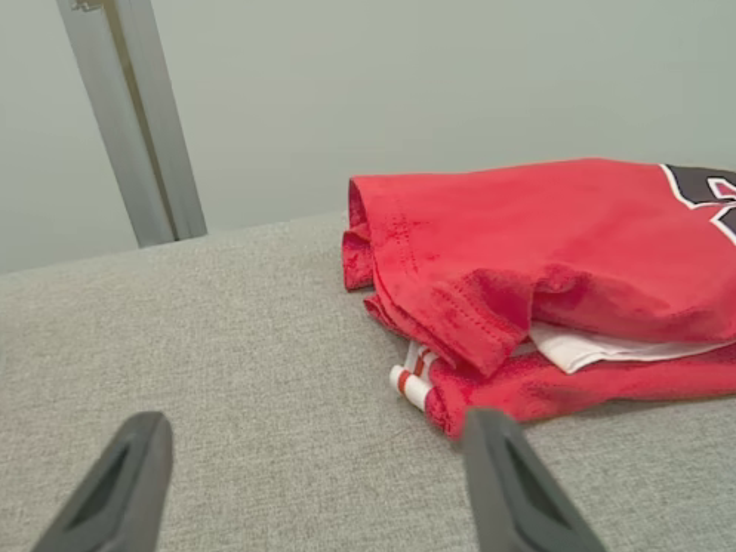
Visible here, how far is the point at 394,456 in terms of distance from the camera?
0.250 meters

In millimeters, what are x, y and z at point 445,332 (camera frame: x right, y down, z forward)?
(26, 20, 259)

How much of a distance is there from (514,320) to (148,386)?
0.150m

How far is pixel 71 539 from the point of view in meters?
0.077

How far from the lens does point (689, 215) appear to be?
0.336m

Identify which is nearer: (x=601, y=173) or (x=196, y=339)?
(x=196, y=339)

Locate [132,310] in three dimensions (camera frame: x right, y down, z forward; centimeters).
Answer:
(-12.0, 1.7, 36.3)

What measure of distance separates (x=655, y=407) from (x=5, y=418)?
252 millimetres

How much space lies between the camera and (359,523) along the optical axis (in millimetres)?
226

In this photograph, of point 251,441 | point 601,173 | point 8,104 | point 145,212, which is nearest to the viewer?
point 251,441

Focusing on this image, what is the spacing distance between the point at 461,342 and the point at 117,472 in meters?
0.179

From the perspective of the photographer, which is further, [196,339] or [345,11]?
[345,11]

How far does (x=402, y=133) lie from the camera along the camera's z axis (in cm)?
76.2

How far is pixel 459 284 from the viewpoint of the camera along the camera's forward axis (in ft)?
0.863

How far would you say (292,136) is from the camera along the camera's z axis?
0.742 metres

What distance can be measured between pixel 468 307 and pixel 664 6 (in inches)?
23.87

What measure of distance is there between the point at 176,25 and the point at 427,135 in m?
0.262

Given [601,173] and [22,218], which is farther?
[22,218]

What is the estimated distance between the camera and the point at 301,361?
0.303 metres

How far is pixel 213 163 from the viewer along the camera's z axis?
2.428 feet

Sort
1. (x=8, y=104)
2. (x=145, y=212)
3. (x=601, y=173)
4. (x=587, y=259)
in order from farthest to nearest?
(x=145, y=212)
(x=8, y=104)
(x=601, y=173)
(x=587, y=259)

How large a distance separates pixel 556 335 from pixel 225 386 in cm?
12.9

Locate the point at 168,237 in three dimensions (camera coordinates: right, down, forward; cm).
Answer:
(-21.0, -4.0, 76.3)
